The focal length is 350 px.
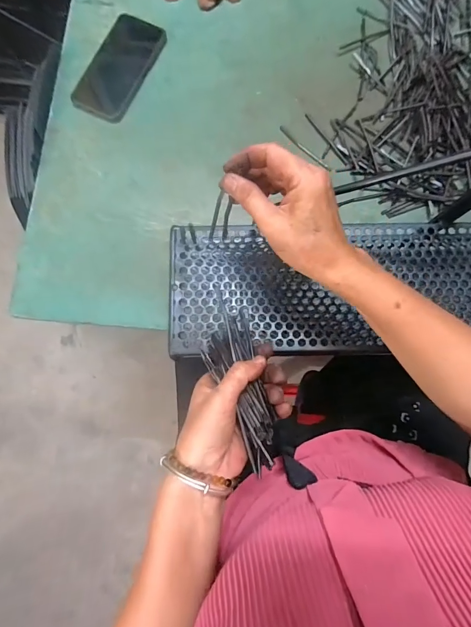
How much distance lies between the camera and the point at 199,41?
1.720ft

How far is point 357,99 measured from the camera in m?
0.51

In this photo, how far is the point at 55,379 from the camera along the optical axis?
3.439ft

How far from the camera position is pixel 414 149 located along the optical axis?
1.610 ft

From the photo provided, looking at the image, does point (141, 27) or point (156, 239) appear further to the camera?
point (141, 27)

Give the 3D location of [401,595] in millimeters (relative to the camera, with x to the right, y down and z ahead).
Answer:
(89, 152, 190)

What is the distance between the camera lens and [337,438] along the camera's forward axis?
0.44m

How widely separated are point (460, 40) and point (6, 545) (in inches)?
59.86

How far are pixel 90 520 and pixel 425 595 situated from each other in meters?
1.06

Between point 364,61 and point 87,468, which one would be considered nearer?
point 364,61

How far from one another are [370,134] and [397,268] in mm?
236

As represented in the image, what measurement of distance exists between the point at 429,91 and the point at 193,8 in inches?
14.77

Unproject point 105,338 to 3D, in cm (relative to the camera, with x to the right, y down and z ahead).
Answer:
(-40.0, 7.8, 108.0)

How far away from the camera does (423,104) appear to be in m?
0.50

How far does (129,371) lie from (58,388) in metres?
0.21

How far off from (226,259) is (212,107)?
27.5 centimetres

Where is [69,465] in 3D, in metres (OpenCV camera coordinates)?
(-0.462, 0.422, 0.982)

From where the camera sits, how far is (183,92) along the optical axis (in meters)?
0.51

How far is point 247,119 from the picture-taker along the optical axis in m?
0.50

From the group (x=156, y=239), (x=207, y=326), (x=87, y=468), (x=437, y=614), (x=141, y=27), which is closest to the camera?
(x=437, y=614)

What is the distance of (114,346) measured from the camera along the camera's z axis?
1089 mm

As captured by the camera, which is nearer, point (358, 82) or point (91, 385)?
point (358, 82)

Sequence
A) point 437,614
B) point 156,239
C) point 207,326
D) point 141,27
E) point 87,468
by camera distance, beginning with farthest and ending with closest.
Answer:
1. point 87,468
2. point 141,27
3. point 156,239
4. point 207,326
5. point 437,614
